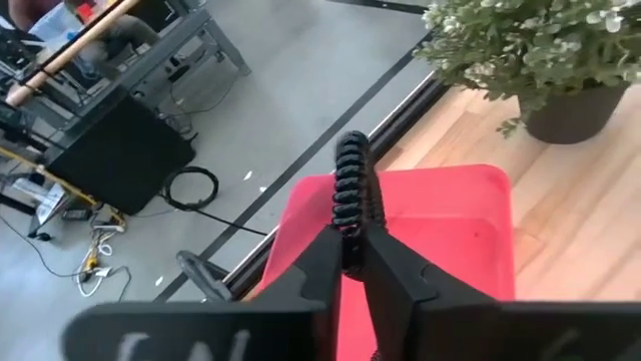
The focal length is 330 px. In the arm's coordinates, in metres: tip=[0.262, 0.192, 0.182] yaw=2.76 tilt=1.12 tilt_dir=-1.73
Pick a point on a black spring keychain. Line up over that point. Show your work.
Black spring keychain: at (350, 196)
Where the gripper would land: (353, 240)
Offset right in the image ≈ 0.005 m
Offset up in the image ≈ 0.005 m
Image right, in the arm's axes = (cos(yaw), sin(yaw)) = (cos(2.76), sin(2.76)) = (-0.928, 0.372)
Image up, in the arm's axes = (-sin(yaw), cos(yaw)) = (-0.372, -0.928)
Move = offset right × image right + offset up × image up = 0.005 × (-0.928, 0.372) + 0.005 × (-0.372, -0.928) = (-0.007, -0.003) m
New position = tip + move = (0.262, 0.192) + (-0.007, -0.003) = (0.255, 0.189) m
Distance to move = √((-0.007)² + (-0.003)²) = 0.008 m
Lined up before moving (within 0.02 m)? 0.008 < 0.02, so yes
